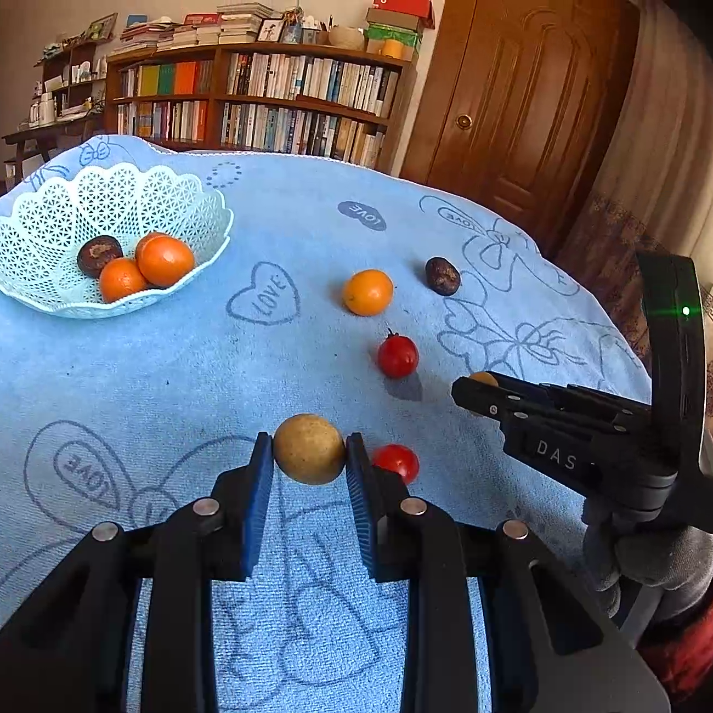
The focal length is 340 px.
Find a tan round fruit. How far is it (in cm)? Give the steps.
Location: (309, 446)
Edge pixels: (309, 414), (309, 484)
Size in pixels = 484 − 414 = 70 px
True size ≈ 2.5 cm
Depth = focal length × true size ÷ size in pixels = 340 × 2.5 ÷ 70 = 12.1 cm
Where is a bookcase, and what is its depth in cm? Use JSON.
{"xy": [311, 100], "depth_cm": 108.8}
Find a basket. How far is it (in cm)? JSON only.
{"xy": [31, 248], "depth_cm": 21.6}
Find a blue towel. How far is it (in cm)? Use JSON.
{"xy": [22, 426], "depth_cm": 14.9}
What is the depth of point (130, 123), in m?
1.385
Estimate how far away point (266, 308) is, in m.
0.260
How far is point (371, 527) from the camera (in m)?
0.071
